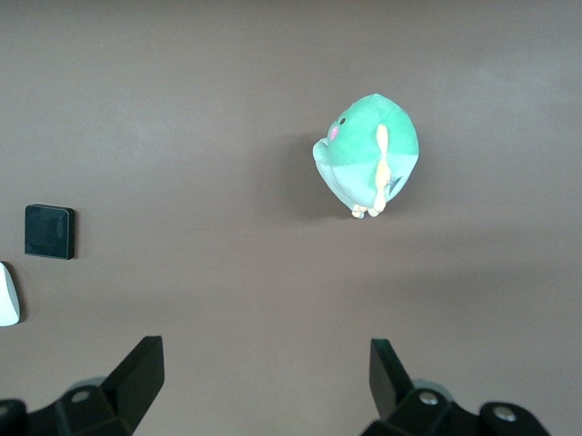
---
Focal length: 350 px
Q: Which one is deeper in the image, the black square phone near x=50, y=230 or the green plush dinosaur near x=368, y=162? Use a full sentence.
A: For the green plush dinosaur near x=368, y=162 versus the black square phone near x=50, y=230, the deeper object is the black square phone.
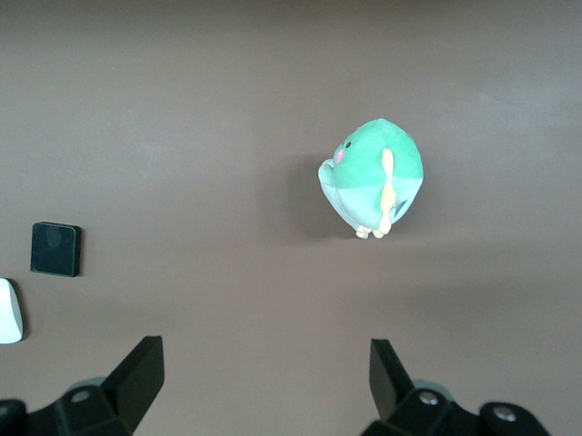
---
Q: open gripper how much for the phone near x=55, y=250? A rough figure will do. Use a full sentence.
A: The breadth of the phone near x=55, y=250 is about 8 centimeters.
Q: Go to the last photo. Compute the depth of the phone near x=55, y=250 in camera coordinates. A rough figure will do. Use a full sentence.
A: The depth of the phone near x=55, y=250 is 57 centimeters.
